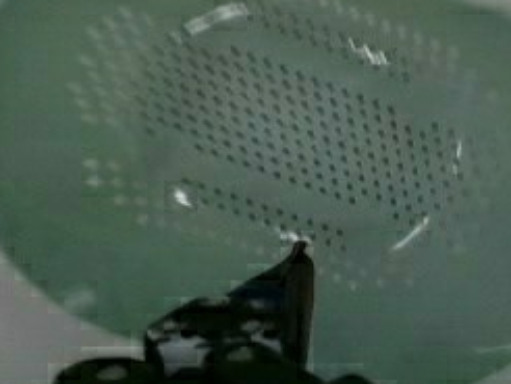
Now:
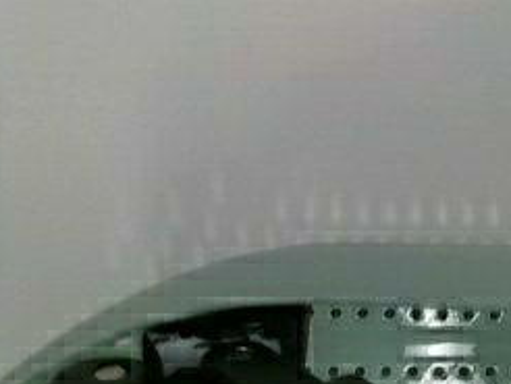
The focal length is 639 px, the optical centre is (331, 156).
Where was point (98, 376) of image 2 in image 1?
on the gripper
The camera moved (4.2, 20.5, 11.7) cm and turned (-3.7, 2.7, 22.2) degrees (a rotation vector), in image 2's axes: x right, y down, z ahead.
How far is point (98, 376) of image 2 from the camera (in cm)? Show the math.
In image 1: it moves with the camera, so can't triangulate
Depth ≈ 9.7 cm
